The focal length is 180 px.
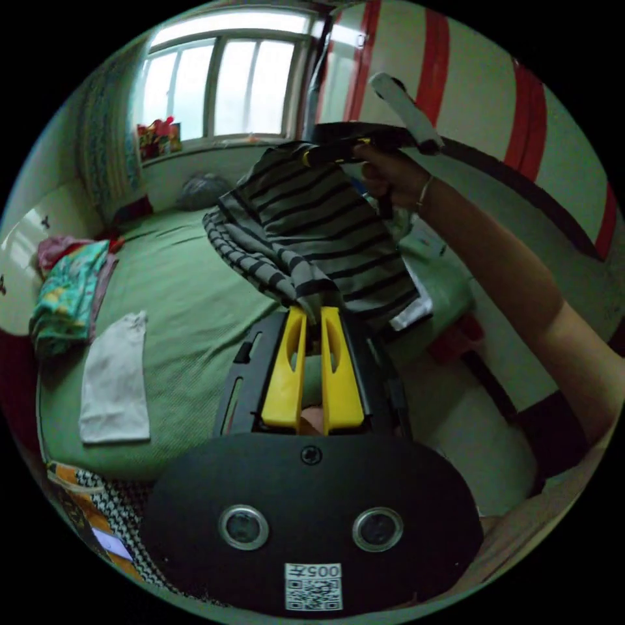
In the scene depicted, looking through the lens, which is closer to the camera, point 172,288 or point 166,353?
point 166,353

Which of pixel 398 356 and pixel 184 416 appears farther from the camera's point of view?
pixel 398 356

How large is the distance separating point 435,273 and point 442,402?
884 millimetres

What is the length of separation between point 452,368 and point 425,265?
0.874 meters

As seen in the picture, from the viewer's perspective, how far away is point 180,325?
499 mm

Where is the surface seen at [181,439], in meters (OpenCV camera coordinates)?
(-0.323, 0.291, 0.306)

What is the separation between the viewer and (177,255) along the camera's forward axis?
74.0cm

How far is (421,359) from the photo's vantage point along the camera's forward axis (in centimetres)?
120.2

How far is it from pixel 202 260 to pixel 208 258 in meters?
0.029

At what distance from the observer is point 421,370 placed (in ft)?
3.820

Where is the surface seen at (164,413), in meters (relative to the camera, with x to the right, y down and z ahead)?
(-0.392, 0.246, 0.332)

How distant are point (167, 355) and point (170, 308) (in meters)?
0.196

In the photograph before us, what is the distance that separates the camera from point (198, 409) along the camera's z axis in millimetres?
369

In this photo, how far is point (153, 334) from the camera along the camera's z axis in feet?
1.491

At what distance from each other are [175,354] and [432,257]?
1463mm

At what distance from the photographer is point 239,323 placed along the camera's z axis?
0.550 meters

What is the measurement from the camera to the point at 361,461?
4.5 centimetres

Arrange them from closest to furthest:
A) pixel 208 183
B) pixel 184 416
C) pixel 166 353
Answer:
pixel 184 416 < pixel 166 353 < pixel 208 183

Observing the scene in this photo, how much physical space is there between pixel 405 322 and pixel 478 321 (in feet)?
3.814

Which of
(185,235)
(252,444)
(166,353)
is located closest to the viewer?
(252,444)

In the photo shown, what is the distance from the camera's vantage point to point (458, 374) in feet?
3.821

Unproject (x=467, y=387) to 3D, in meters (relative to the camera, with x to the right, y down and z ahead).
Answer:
(1.203, 0.561, 1.100)

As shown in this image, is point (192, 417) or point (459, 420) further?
point (459, 420)
